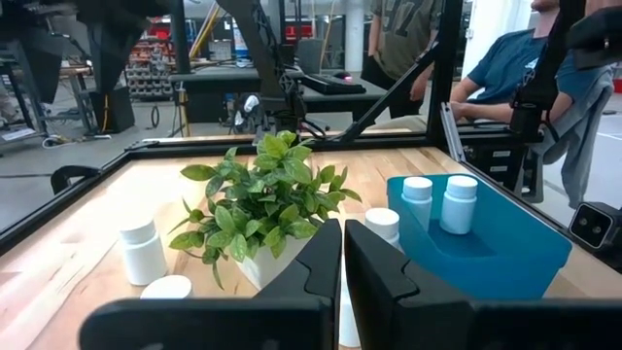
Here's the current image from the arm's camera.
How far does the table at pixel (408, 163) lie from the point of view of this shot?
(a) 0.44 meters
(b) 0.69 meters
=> (b)
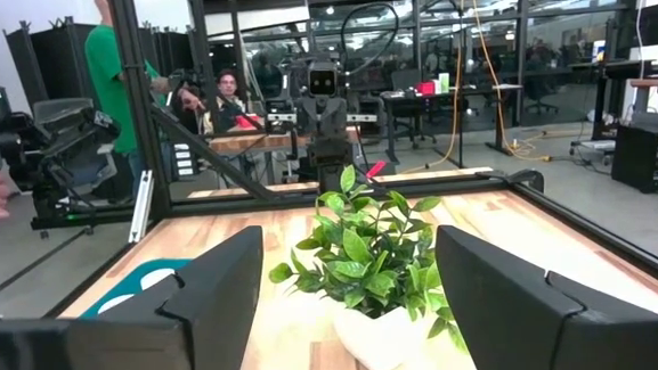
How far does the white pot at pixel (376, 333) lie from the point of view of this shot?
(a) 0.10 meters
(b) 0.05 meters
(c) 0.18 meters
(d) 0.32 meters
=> (d)
